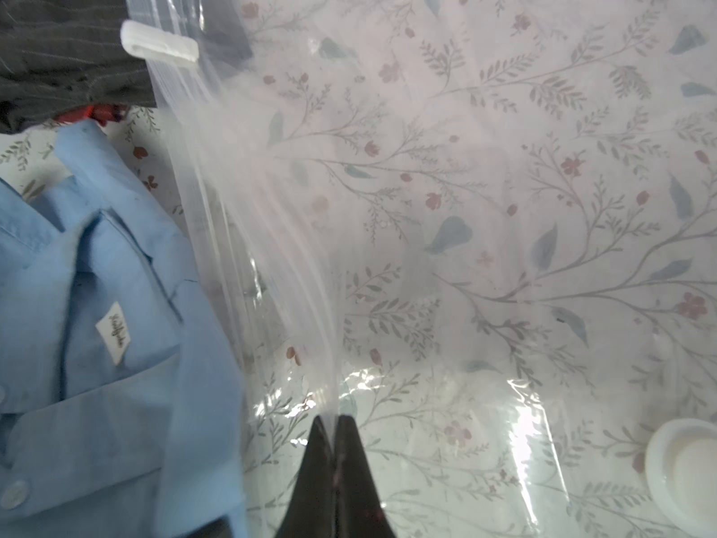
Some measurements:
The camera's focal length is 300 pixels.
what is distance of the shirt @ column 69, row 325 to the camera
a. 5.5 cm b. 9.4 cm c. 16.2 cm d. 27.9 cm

c. 16.2 cm

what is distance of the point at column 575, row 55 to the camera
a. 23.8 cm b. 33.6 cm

a. 23.8 cm

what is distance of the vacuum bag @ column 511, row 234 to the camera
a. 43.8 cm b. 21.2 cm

b. 21.2 cm

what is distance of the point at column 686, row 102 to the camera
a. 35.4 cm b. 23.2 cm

b. 23.2 cm

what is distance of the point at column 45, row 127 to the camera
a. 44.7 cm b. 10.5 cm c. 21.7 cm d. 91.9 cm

c. 21.7 cm

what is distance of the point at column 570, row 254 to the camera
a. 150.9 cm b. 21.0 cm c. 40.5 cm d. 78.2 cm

b. 21.0 cm

